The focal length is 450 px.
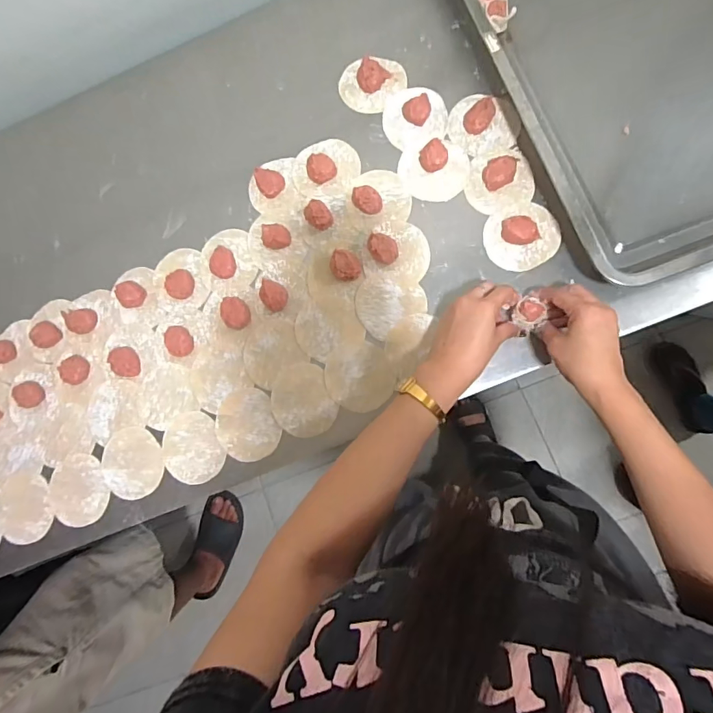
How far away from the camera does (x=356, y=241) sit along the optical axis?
1.811 ft

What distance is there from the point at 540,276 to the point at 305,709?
1.542ft

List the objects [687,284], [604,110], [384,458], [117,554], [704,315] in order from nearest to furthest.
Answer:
1. [384,458]
2. [687,284]
3. [604,110]
4. [117,554]
5. [704,315]

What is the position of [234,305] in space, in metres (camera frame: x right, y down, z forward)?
(-0.152, -0.066, 0.556)

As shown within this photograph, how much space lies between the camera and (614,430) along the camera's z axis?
0.402 m

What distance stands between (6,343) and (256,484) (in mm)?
853

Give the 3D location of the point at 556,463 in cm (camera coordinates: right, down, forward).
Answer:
(53.0, 27.8, 123.7)

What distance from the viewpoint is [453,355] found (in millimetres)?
445

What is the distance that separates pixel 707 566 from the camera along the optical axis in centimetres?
33.5

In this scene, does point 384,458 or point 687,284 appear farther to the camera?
point 687,284

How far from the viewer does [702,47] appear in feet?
1.930

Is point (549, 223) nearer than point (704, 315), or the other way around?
point (549, 223)

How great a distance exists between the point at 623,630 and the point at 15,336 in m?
0.716

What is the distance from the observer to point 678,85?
0.618m

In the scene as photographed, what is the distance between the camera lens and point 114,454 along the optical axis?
57.2 centimetres

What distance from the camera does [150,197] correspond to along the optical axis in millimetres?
601

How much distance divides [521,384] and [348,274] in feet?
2.900

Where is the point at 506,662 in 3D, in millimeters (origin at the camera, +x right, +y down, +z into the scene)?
(60, 122, 195)

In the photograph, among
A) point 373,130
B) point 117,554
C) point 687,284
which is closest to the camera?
point 687,284

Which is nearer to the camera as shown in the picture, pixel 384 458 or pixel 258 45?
pixel 384 458

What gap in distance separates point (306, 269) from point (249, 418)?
0.640 feet

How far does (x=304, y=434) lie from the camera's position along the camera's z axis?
54.6cm

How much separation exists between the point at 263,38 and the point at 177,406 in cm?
52.4
